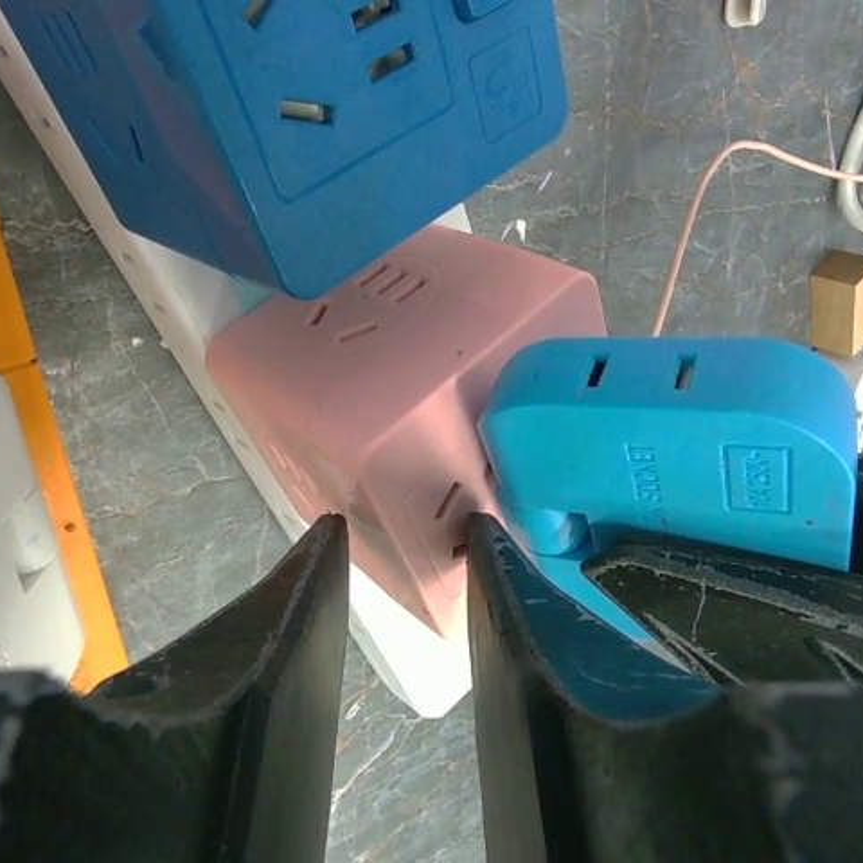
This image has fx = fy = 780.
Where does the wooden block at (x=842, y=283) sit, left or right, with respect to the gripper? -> Right
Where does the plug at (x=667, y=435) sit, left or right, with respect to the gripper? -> Right
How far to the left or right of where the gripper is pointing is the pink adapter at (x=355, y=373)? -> Left 0.3 in
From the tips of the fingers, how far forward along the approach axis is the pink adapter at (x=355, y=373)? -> 0.6 in
